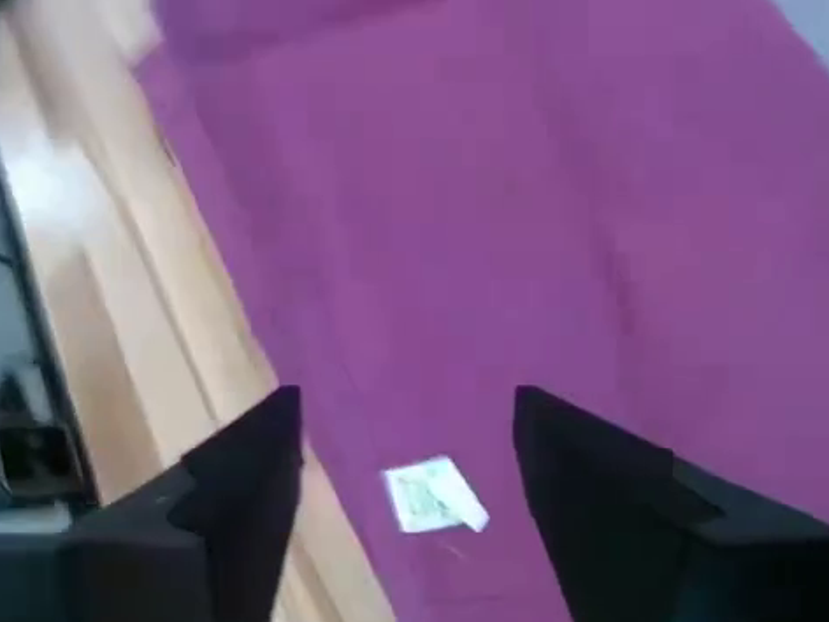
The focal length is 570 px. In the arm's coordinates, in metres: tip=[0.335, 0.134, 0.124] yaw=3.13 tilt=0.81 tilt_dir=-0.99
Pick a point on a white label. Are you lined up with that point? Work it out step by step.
White label: at (431, 496)
Going straight down, the gripper lands at: (559, 448)
Error right in the image ≈ -0.052 m
Error up in the image ≈ -0.018 m
Image right, in the arm's axes = (cos(yaw), sin(yaw)) = (cos(3.13), sin(3.13)) = (-1.000, 0.012)
Image up, in the arm's axes = (-sin(yaw), cos(yaw)) = (-0.012, -1.000)
Move = error right × image right + error up × image up = -0.052 × (-1.000, 0.012) + (-0.018) × (-0.012, -1.000) = (0.052, 0.017) m
Target = tip + move = (0.335, 0.134) + (0.052, 0.017) = (0.387, 0.151) m
Length of the move = √(0.052² + 0.017²) = 0.055 m
Lined up (within 0.02 m)? 0.055 ≥ 0.02, so no
